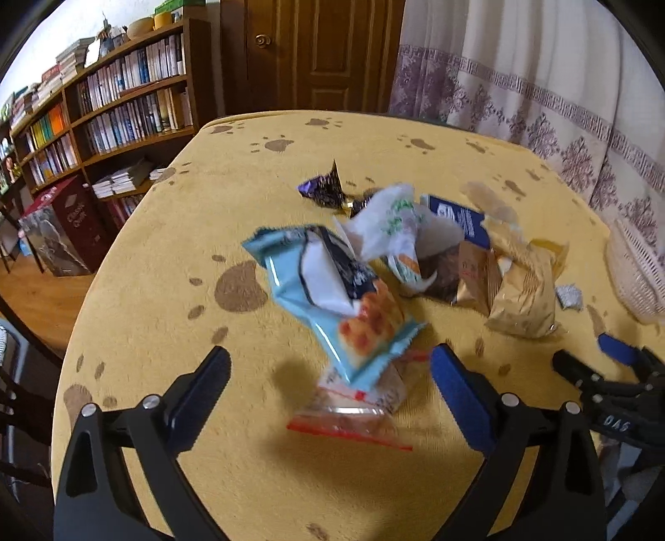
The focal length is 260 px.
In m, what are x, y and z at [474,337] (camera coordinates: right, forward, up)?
(0.099, 0.152, -0.043)

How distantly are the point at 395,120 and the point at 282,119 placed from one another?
0.218 m

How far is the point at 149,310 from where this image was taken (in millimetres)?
148

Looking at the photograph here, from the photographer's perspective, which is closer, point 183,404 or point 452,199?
point 183,404

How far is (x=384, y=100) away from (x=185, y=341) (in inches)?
51.09

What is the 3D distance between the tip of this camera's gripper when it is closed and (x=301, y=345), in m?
0.023

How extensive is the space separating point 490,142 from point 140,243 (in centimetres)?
63.9

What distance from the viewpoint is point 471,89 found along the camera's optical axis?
534 mm

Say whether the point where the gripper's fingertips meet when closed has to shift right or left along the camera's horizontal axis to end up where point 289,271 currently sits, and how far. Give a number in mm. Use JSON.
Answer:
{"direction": "left", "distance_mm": 20}

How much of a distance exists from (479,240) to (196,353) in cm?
22.9

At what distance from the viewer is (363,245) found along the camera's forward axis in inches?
6.38

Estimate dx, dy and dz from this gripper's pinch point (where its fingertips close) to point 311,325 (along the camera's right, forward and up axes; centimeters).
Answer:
(-0.8, -2.0, 1.3)

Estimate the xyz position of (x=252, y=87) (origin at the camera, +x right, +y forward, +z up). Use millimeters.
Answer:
(-369, 932, 885)

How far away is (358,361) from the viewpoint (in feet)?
0.325

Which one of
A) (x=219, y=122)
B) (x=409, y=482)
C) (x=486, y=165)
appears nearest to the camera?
(x=409, y=482)

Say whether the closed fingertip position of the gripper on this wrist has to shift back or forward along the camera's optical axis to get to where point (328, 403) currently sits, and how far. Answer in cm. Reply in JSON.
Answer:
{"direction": "back", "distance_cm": 2.2}

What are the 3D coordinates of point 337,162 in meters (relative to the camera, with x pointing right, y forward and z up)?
(0.008, 0.286, 0.134)

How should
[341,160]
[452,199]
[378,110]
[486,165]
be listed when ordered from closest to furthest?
[452,199], [341,160], [486,165], [378,110]

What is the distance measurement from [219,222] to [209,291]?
7.5 cm

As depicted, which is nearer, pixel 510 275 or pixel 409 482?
pixel 409 482

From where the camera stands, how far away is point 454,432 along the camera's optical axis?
0.371ft

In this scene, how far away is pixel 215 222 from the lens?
20.8cm

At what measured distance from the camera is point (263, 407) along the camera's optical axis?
120mm

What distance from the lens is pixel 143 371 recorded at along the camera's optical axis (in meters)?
0.120

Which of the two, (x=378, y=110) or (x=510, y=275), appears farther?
(x=378, y=110)

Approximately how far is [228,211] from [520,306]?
0.815ft

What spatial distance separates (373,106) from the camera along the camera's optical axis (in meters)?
1.052
